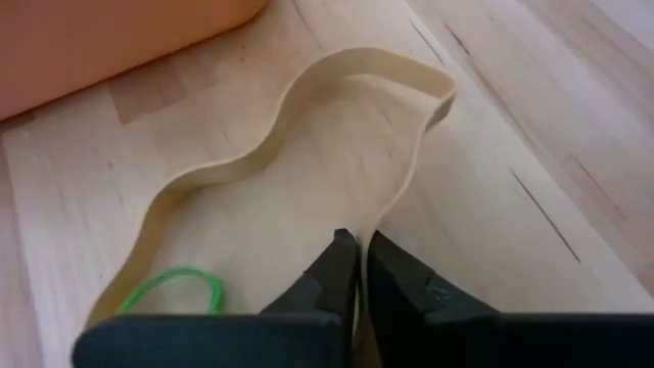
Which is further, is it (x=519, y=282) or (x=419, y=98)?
(x=419, y=98)

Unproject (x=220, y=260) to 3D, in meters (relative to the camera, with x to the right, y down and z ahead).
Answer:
(-0.037, 0.025, 0.112)

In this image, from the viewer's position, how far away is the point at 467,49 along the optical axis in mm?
140

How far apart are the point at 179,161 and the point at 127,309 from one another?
0.054m

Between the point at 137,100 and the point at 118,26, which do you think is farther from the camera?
the point at 137,100

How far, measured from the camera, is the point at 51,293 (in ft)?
0.360

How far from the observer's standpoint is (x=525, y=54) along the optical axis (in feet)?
0.453

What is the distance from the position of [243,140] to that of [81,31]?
6.2 cm

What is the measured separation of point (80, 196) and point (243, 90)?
2.88 inches

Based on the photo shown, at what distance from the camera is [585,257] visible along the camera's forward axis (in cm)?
10.9

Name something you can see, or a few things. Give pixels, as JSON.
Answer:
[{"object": "large tan rubber band", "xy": [306, 122]}, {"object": "small green band", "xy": [175, 288]}]

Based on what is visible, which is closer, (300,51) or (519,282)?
(519,282)

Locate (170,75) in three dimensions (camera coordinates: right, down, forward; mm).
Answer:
(-68, -47, 140)

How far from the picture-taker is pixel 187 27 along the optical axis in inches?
5.01

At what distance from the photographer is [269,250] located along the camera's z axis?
11.2 cm

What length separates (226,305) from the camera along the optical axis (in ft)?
0.348

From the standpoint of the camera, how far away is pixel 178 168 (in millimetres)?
124

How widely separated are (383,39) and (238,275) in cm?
11.3
